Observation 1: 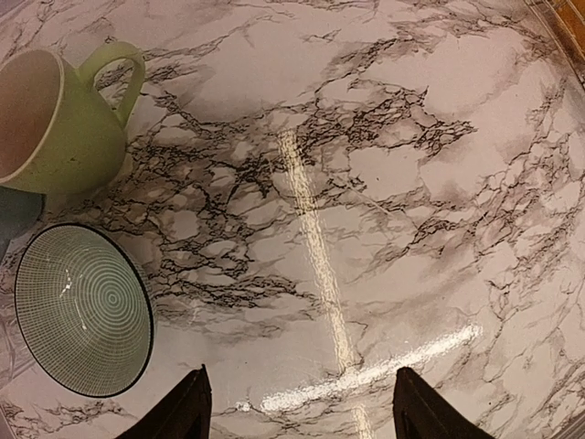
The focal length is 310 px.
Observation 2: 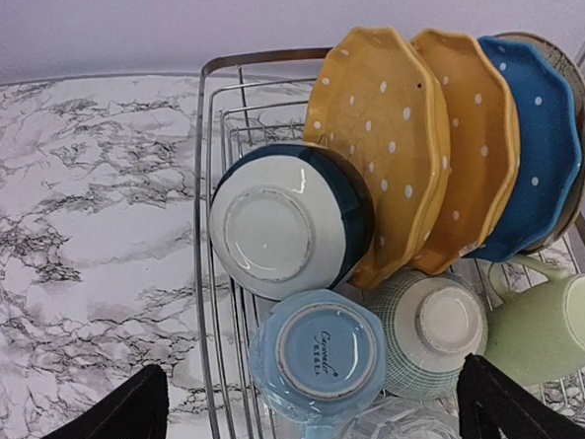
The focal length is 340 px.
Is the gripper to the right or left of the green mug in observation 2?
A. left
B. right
A. left
